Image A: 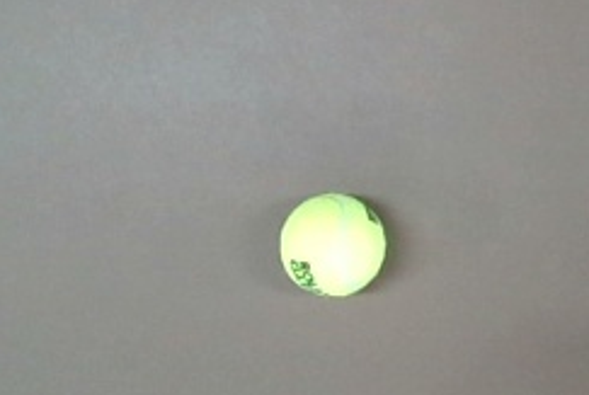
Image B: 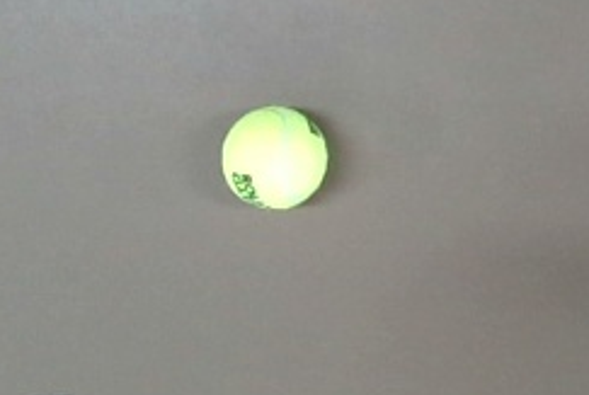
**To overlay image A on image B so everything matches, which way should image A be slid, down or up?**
up

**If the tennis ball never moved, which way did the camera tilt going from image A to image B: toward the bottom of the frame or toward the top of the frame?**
toward the bottom of the frame

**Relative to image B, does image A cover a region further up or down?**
up

